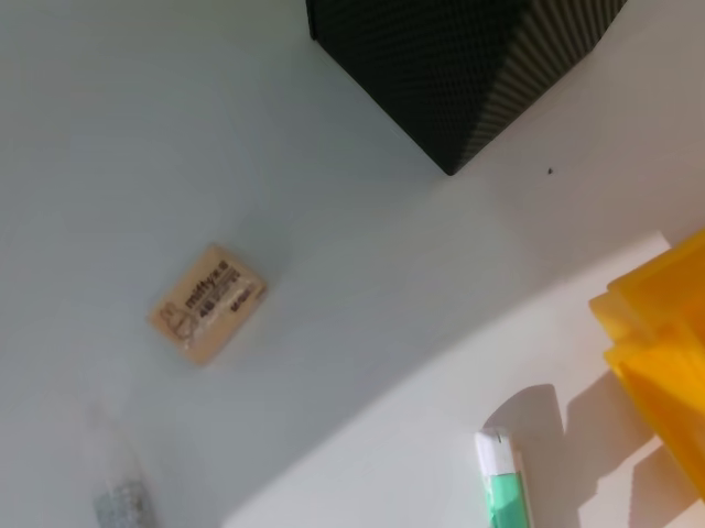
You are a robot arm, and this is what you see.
How far apart are point x=91, y=99 and point x=491, y=362 in real space, point to point?
159 millimetres

Of point x=324, y=463 and point x=636, y=22, is the latter farther from the camera?
yes

Estimate the distance from the camera to point x=491, y=362.
210 millimetres

Estimate the extra distance from the camera to point x=184, y=35 compared with point x=8, y=436.
32 millimetres

